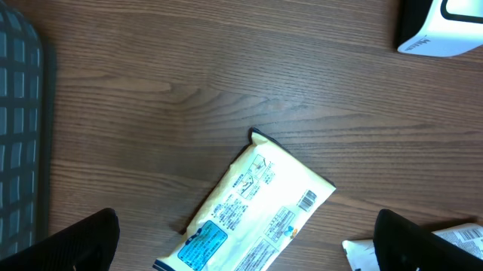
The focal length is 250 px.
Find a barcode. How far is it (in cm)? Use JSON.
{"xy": [307, 202], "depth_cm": 30.9}
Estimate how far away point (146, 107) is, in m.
0.33
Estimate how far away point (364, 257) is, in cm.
34.5
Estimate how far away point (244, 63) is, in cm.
33.3
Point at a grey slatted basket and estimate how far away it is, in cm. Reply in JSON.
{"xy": [27, 79], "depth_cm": 25.7}
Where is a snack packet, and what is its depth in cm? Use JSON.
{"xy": [267, 196], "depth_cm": 31.9}
